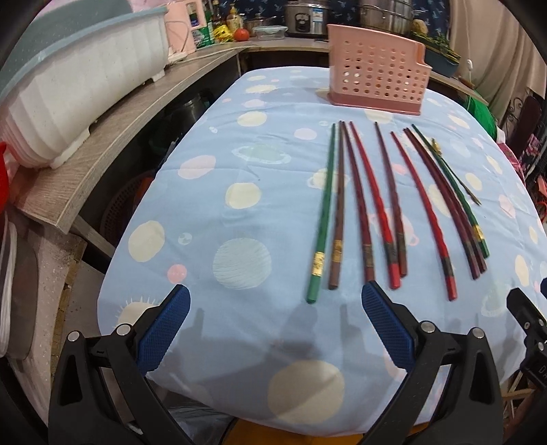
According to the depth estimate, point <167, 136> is 55.7 cm from the camera.
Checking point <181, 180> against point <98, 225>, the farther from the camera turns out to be point <98, 225>.
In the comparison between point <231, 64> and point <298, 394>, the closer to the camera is point <298, 394>.
